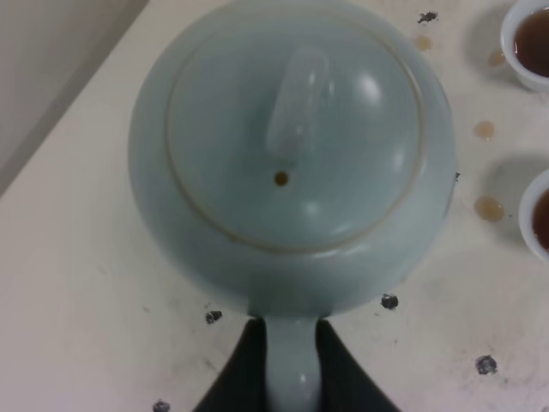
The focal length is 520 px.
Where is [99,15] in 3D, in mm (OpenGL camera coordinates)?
(-138, 150, -417)

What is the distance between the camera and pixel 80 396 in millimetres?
352

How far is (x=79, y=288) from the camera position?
0.372m

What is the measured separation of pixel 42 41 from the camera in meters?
0.392

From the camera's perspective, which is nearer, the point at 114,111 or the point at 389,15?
the point at 389,15

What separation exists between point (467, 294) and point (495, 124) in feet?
0.341

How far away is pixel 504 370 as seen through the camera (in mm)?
287

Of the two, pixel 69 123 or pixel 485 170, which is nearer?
pixel 485 170

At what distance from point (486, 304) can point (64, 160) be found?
0.313 m

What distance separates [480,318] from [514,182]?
0.081 metres

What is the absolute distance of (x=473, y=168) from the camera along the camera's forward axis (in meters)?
0.315

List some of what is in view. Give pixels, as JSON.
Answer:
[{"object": "pale blue porcelain teapot", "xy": [292, 163]}]

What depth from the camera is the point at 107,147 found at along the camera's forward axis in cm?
39.6

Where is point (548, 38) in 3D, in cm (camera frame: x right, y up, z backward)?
(15.5, 9.4, -29.7)

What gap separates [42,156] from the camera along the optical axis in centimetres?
41.1

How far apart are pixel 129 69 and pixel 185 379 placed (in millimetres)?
235

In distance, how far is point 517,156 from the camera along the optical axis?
12.19 inches

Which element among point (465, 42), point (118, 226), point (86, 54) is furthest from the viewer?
point (86, 54)
